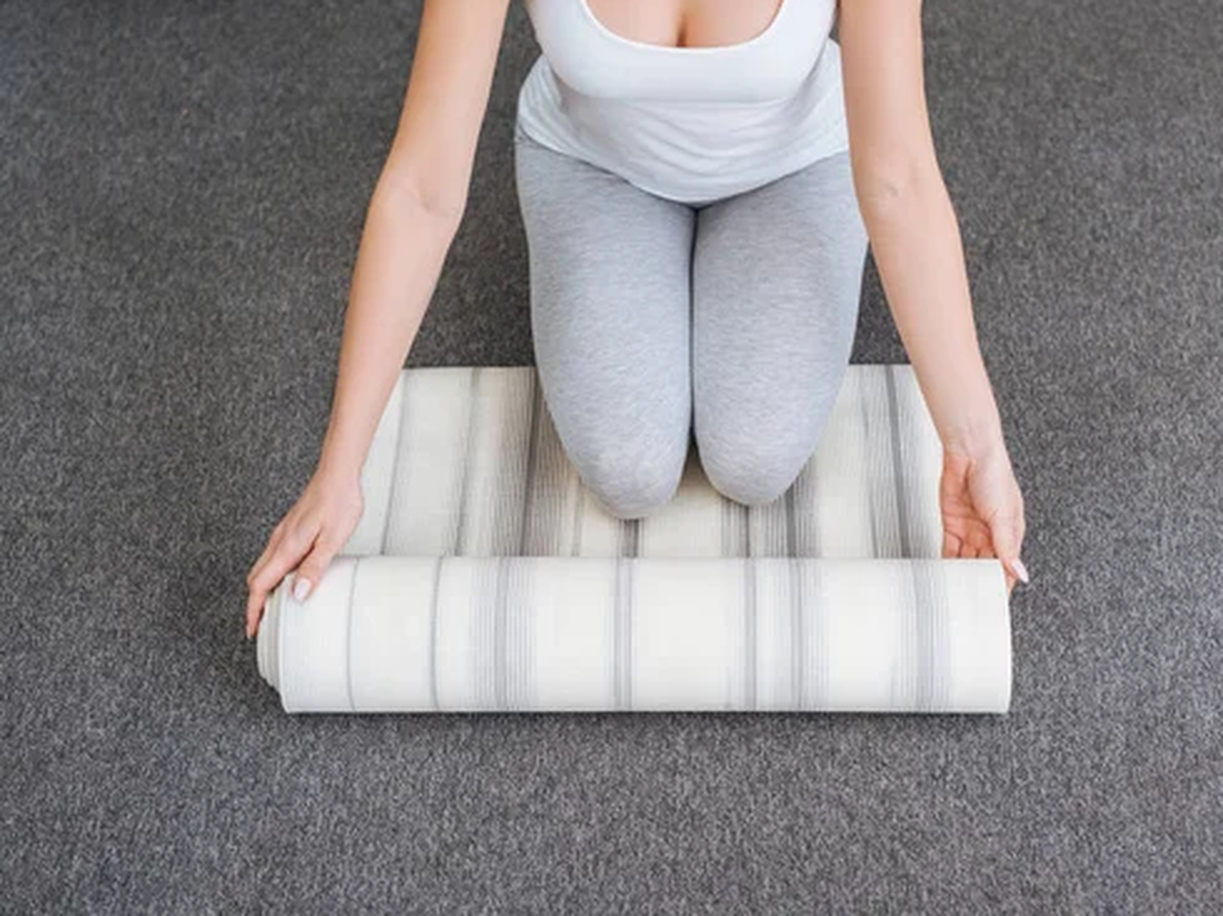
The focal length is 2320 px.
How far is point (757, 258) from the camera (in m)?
2.044
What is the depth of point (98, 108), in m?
2.678
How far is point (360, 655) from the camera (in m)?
1.924
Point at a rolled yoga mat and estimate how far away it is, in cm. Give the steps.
Pixel: (640, 590)
Edges: (288, 582), (1007, 590)
Apparent size = √((1007 - 288)² + (590 - 582)²) = 719 px
Physical size ≈ 60.0 cm
Depth = focal length × physical size / apparent size = 2320 × 60.0 / 719 = 193.6 cm
